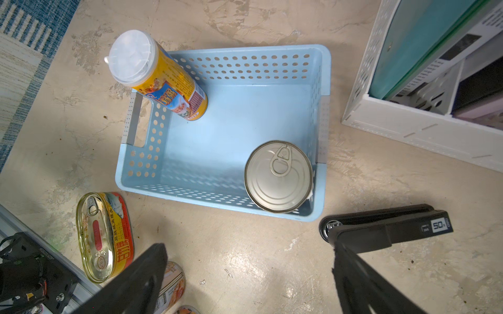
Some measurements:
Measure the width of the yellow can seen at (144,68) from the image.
~6.1 centimeters

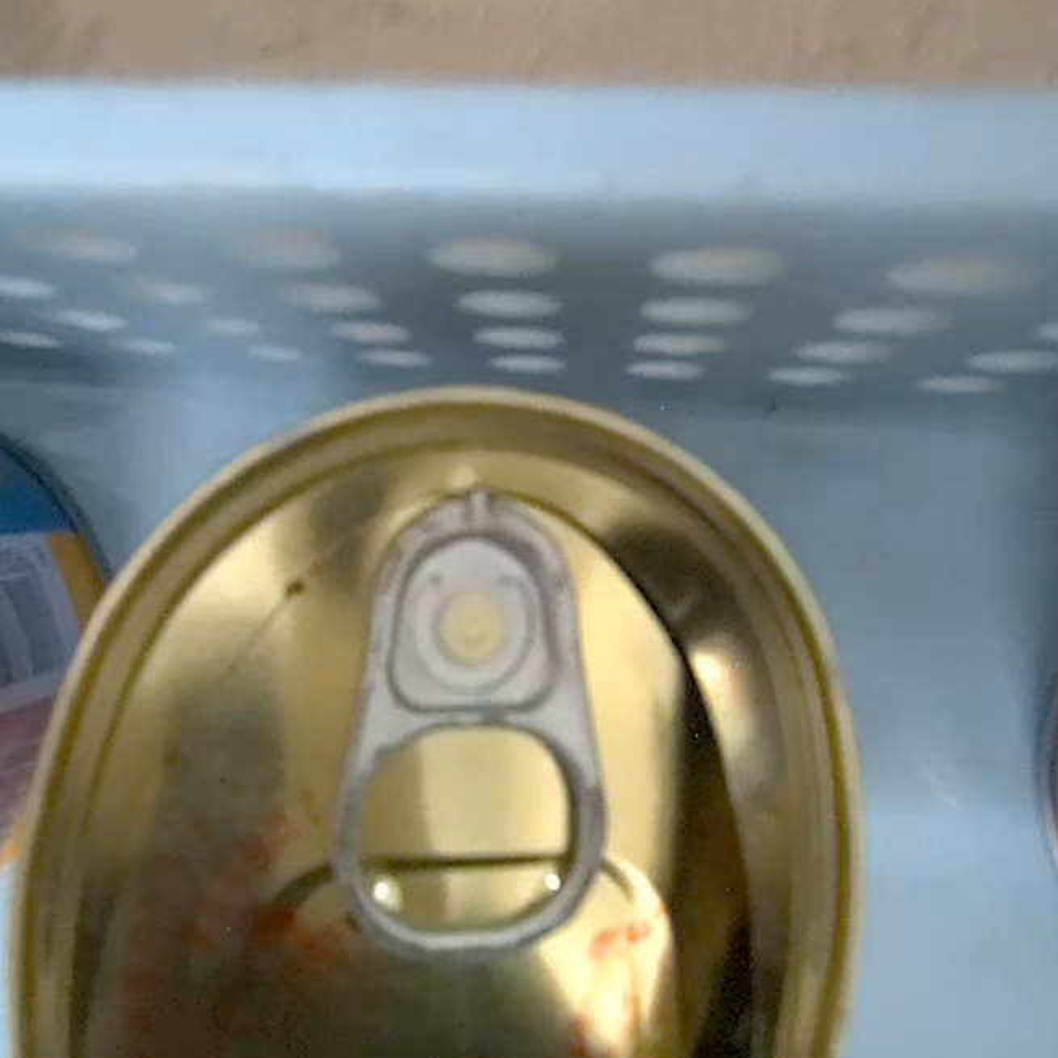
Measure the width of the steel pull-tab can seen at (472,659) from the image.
~1.7 centimeters

